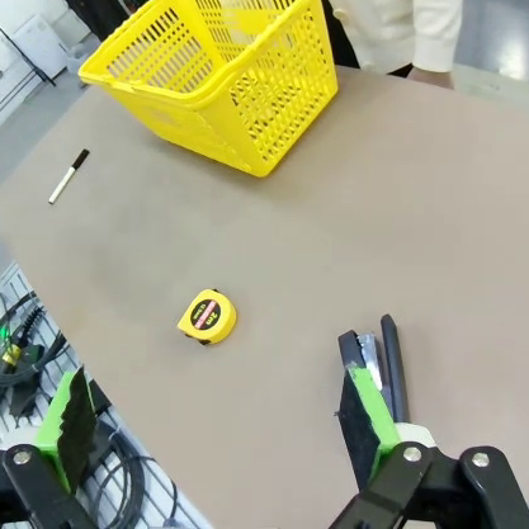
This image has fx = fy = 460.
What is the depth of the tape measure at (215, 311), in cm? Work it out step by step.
Physical span: about 5.9 cm
Edges: (196, 339), (226, 296)
Span in pixels = sqrt((226 - 196)^2 + (339 - 296)^2) = 52 px
Depth = focal length * physical span / span in pixels = 460 * 5.9 / 52 = 52.2 cm
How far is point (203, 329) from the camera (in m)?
0.513
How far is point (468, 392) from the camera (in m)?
0.351
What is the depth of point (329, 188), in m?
0.561
